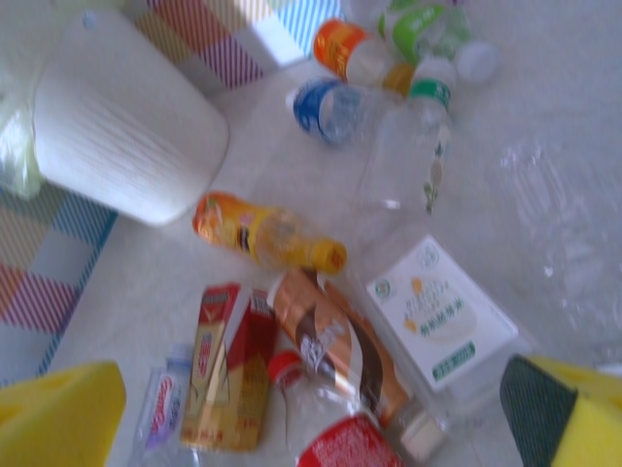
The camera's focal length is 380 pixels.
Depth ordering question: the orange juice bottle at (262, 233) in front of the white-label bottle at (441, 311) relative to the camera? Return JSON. {"result": false}
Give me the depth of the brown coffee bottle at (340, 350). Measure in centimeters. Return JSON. {"result_cm": 27.2}
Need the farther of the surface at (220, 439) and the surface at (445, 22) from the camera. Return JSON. {"result": "surface at (445, 22)"}
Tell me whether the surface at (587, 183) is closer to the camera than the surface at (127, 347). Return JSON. {"result": true}
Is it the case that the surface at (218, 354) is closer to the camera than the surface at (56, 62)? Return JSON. {"result": true}
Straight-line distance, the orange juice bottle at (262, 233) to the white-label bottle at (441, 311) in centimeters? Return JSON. {"result_cm": 18.6}
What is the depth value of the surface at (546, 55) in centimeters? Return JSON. {"result_cm": 33.8}
